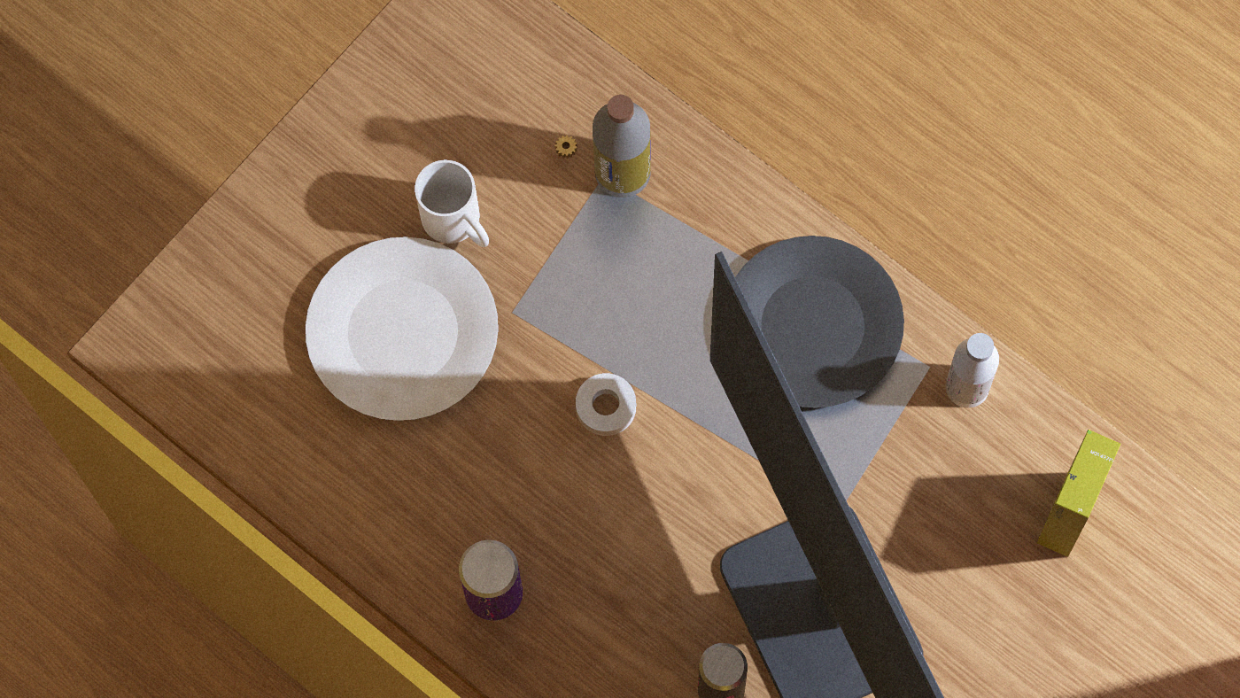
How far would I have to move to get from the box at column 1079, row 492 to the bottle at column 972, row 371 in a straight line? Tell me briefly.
Looks like 0.20 metres.
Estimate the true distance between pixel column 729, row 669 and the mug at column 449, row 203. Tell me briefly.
My estimate is 0.69 metres.
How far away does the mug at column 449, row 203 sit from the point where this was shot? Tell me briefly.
It's roughly 3.67 metres from the lens.
